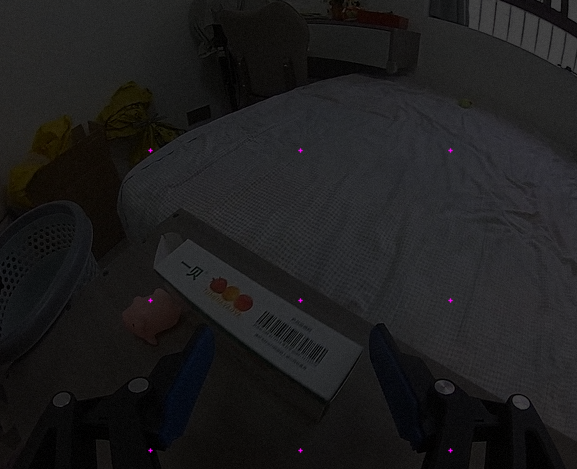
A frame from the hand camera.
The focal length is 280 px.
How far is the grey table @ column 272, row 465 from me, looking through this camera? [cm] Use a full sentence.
From the viewpoint of this photo, the grey table @ column 272, row 465 is 13.5 cm away.
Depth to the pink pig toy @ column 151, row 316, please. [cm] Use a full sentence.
Relative to the camera, the pink pig toy @ column 151, row 316 sits at a depth of 18.7 cm.
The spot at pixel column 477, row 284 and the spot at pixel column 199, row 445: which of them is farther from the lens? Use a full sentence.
In terms of distance to the camera, between the spot at pixel column 477, row 284 and the spot at pixel column 199, row 445 the larger belongs to the spot at pixel column 477, row 284.
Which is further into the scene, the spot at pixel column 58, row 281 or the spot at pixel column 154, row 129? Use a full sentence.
Between the spot at pixel column 58, row 281 and the spot at pixel column 154, row 129, the one lying at greater depth is the spot at pixel column 154, row 129.
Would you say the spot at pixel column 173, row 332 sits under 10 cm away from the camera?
no
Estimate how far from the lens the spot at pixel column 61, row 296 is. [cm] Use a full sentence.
The range from the camera to the spot at pixel column 61, row 296 is 21.8 cm.
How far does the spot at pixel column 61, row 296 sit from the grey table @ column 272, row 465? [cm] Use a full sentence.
The grey table @ column 272, row 465 and the spot at pixel column 61, row 296 are 25.8 cm apart.
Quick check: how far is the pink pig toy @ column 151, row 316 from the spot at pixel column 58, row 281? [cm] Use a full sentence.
Between the pink pig toy @ column 151, row 316 and the spot at pixel column 58, row 281, the distance is 14.3 cm.
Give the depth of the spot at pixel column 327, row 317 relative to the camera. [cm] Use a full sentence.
The image puts the spot at pixel column 327, row 317 at a depth of 21.4 cm.
